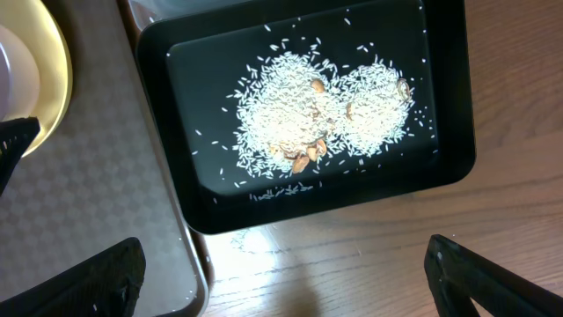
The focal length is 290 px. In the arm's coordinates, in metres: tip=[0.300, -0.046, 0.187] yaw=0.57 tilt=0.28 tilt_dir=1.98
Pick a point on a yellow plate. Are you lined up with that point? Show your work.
Yellow plate: pixel (26, 18)
Where the gripper would land: (270, 162)
Offset right in the image ≈ -0.214 m
Offset up in the image ≈ 0.133 m
Image right, in the arm's axes = (cos(yaw), sin(yaw)) = (cos(0.57), sin(0.57)) = (0.842, 0.540)
Image up, in the arm's axes = (-sin(yaw), cos(yaw)) = (-0.540, 0.842)
Move = offset right × image right + offset up × image up = -0.214 × (0.842, 0.540) + 0.133 × (-0.540, 0.842) = (-0.252, -0.004) m
Goal = tip + move = (0.300, -0.046) + (-0.252, -0.004) = (0.048, -0.050) m
Distance to move = √((-0.252)² + (-0.004)²) = 0.252 m
Lined up (within 0.02 m)? 0.252 ≥ 0.02, so no
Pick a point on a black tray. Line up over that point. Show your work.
Black tray: pixel (198, 48)
Where the gripper would land: (270, 162)
Offset right in the image ≈ -0.067 m
Offset up in the image ≈ 0.110 m
Image right, in the arm's axes = (cos(yaw), sin(yaw)) = (cos(0.57), sin(0.57)) = (0.842, 0.540)
Image up, in the arm's axes = (-sin(yaw), cos(yaw)) = (-0.540, 0.842)
Move = offset right × image right + offset up × image up = -0.067 × (0.842, 0.540) + 0.110 × (-0.540, 0.842) = (-0.116, 0.056) m
Goal = tip + move = (0.300, -0.046) + (-0.116, 0.056) = (0.184, 0.010) m
Distance to move = √((-0.116)² + 0.056²) = 0.129 m
Lined up already (within 0.02 m)? 0.129 ≥ 0.02, so no
